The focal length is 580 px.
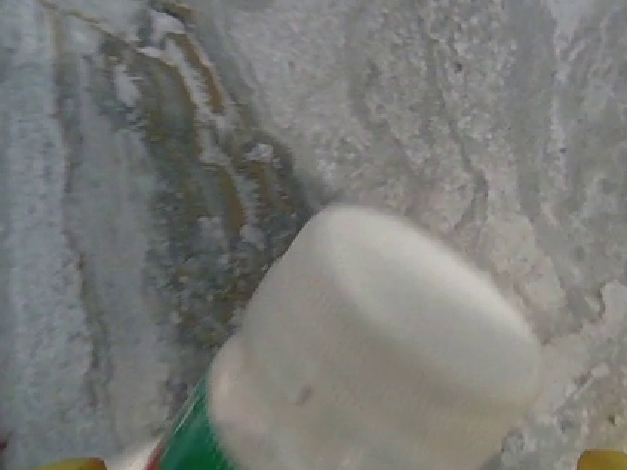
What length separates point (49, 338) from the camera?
0.562 ft

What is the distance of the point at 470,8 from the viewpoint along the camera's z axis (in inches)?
3.43

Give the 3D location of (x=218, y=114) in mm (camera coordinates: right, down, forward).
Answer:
(-19, -24, 117)

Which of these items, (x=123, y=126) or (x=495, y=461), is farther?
(x=123, y=126)

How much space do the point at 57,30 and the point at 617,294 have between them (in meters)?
0.129

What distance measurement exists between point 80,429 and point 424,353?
0.128 meters

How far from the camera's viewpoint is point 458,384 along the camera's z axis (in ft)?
0.302

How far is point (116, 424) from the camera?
0.165 m

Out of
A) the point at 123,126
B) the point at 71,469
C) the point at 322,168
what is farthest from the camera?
the point at 123,126

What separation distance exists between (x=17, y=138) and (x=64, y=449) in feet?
0.321

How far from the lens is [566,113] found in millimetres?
83

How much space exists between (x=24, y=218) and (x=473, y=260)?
0.126 m

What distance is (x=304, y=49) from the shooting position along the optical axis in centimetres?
10.4

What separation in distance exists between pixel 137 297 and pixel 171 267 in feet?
0.054

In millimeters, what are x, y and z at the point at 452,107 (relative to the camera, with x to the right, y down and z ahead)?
(22, -20, 92)

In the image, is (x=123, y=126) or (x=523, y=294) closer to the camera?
(x=523, y=294)

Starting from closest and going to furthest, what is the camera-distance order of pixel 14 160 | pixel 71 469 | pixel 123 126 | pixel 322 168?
pixel 71 469 → pixel 322 168 → pixel 123 126 → pixel 14 160

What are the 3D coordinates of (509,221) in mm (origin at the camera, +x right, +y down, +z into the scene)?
(31, -2, 91)

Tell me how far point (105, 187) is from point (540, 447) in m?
0.110

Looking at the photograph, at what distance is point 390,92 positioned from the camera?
0.097 m

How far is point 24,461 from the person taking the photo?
200 mm

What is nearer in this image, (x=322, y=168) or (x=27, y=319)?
(x=322, y=168)

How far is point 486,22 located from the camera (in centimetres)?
8.6
